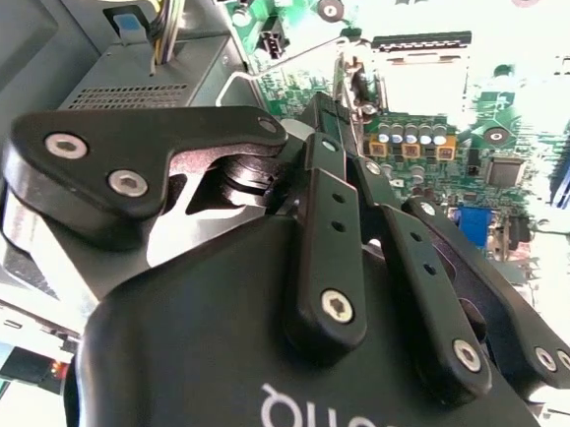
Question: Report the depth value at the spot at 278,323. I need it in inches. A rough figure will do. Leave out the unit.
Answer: 3

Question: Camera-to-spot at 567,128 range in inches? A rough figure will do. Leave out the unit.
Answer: 7

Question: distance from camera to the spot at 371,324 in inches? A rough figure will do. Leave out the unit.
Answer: 3

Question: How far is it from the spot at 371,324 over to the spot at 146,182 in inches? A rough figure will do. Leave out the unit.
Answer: 2

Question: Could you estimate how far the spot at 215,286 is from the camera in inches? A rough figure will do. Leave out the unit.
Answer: 3

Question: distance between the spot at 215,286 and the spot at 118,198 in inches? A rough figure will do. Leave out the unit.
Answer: 1

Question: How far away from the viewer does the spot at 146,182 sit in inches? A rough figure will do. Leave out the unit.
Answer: 3

